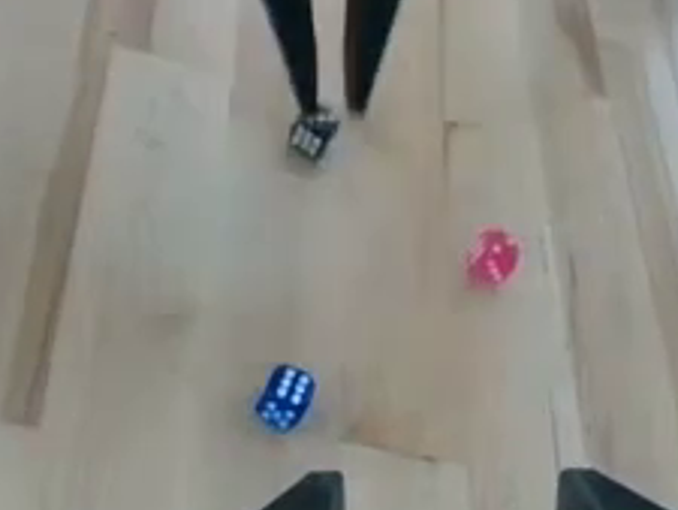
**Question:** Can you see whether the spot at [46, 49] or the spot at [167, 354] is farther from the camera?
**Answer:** the spot at [46, 49]

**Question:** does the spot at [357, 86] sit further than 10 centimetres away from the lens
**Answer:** yes

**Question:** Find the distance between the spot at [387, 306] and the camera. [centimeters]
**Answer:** around 33.4 centimetres

